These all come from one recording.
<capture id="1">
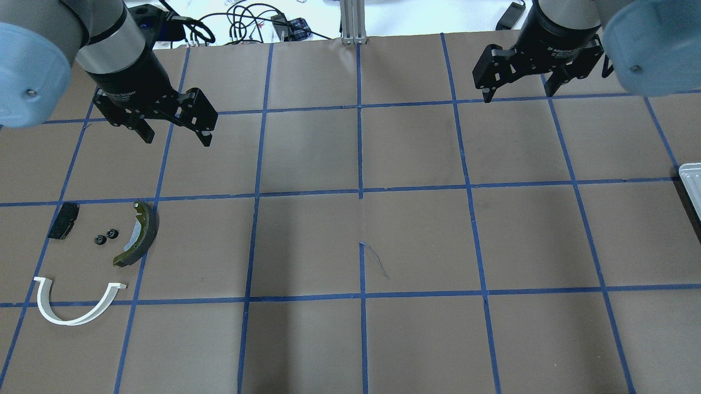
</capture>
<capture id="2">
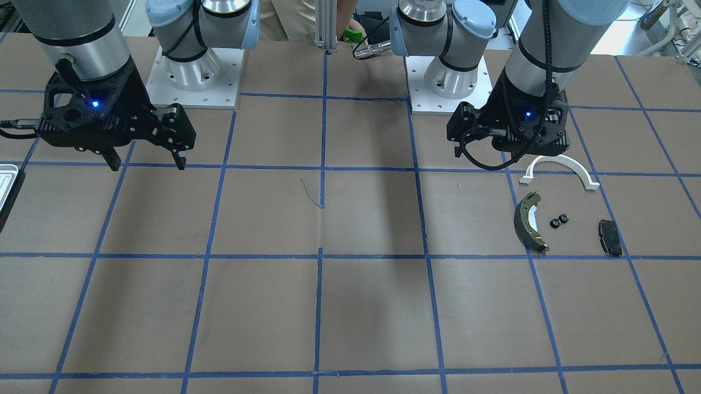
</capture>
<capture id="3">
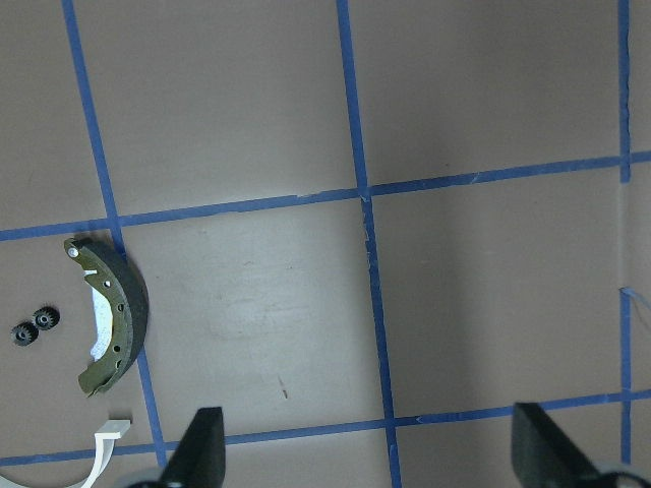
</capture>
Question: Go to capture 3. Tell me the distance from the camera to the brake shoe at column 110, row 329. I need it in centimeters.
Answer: 45.6 centimeters

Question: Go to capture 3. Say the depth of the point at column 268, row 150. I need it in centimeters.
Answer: 43.6 centimeters

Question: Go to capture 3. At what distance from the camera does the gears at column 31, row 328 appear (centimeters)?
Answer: 46.6 centimeters

